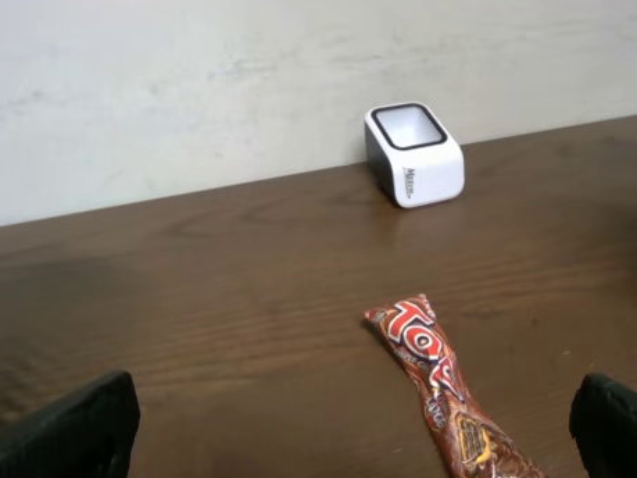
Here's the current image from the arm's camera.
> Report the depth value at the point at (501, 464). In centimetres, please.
22.5
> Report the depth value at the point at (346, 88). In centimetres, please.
58.8
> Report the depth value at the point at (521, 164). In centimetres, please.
59.0
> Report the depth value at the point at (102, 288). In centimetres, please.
43.8
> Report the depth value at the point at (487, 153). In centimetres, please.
62.8
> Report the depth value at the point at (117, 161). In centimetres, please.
56.8
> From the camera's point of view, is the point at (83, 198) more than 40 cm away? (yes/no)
Yes
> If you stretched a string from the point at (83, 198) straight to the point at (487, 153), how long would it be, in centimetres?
53.9
